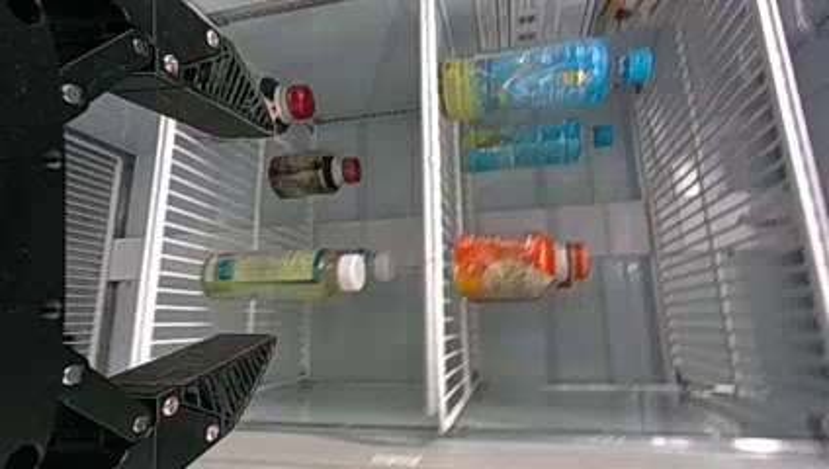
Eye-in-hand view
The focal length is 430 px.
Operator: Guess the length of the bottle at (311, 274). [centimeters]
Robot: 18.6 cm
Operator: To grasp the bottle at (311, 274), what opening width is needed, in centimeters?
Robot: 4.9 cm
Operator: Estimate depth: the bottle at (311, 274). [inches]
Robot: 17.7 in
